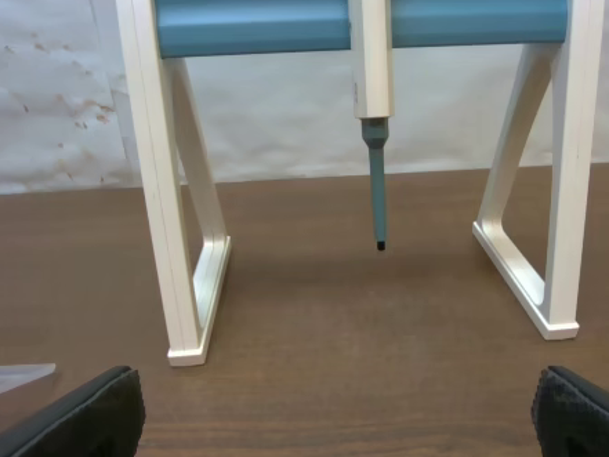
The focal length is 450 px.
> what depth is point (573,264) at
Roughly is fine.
32 cm
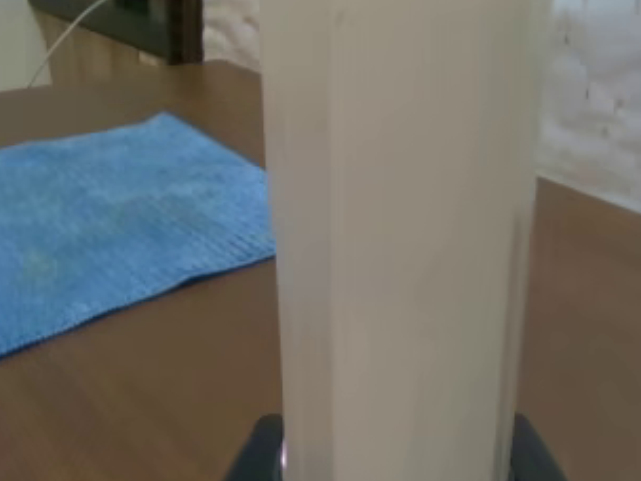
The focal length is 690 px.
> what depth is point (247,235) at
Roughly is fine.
48 cm
